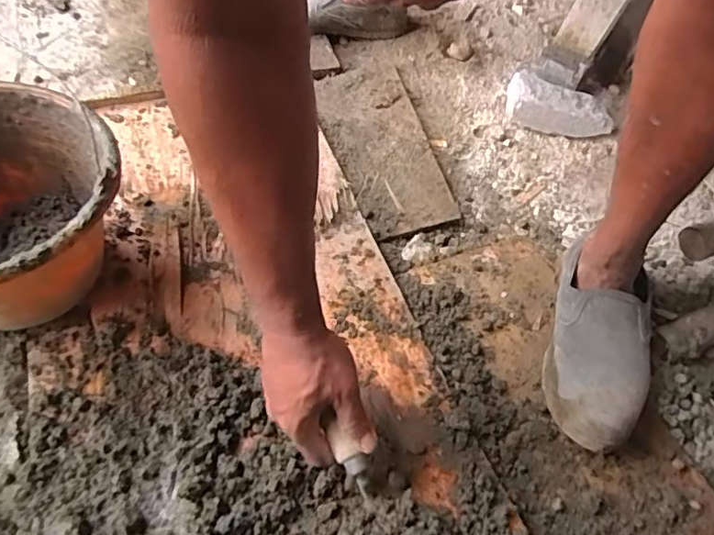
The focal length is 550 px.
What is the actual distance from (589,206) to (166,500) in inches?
24.22

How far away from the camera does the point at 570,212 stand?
741 mm

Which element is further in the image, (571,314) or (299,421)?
(571,314)

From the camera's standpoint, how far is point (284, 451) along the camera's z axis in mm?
535

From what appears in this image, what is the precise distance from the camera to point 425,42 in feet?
2.987

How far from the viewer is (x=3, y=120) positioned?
1.988 feet

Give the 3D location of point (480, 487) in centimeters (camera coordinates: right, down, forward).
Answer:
(11.6, 20.1, 50.8)

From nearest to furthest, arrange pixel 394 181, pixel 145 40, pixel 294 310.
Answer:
1. pixel 294 310
2. pixel 394 181
3. pixel 145 40

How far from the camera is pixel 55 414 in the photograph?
1.847 ft

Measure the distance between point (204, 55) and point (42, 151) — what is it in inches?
16.00

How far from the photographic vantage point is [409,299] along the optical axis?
0.648m

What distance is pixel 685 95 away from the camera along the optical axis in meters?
0.430

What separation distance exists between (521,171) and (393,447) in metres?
0.441

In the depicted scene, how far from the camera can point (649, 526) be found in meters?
0.504

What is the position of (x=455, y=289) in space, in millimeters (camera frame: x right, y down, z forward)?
(122, 26, 660)

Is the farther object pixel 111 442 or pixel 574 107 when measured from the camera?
pixel 574 107

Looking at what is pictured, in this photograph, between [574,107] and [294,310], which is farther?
[574,107]

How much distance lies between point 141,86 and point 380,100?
34.0 cm

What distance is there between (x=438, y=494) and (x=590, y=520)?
14.4 centimetres

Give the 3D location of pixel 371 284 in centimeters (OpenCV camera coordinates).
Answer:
(2.0, 1.8, 65.5)

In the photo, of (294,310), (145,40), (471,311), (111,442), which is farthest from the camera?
(145,40)

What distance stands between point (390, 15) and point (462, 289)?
1.631ft

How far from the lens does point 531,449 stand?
55.1 centimetres
